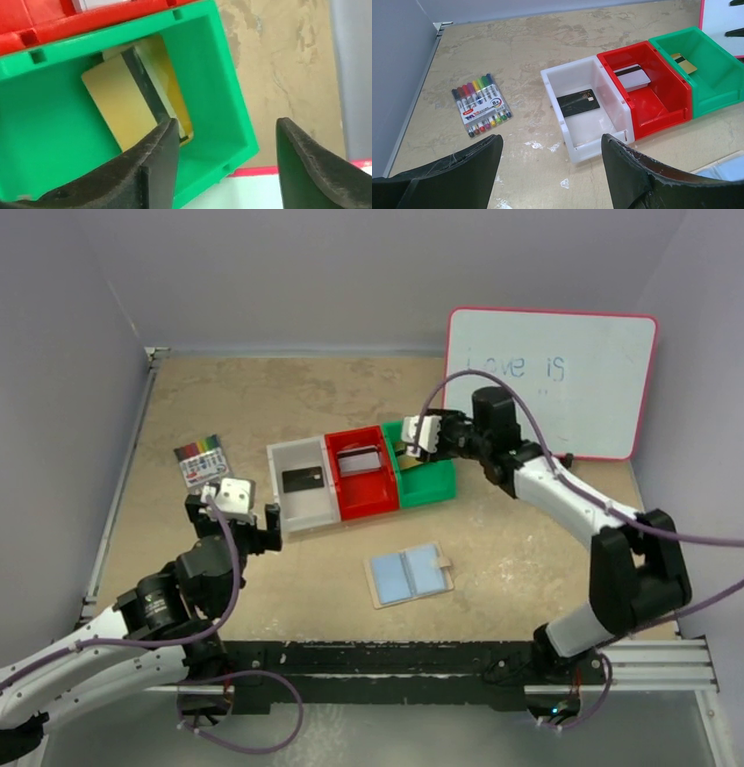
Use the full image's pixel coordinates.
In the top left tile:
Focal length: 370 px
Taken left-right from the claw, the gold card at [114, 102] is located 3.3 inches to the left.
The approach-axis offset between the TCP and the gold card at [114, 102] is 3.1 inches.
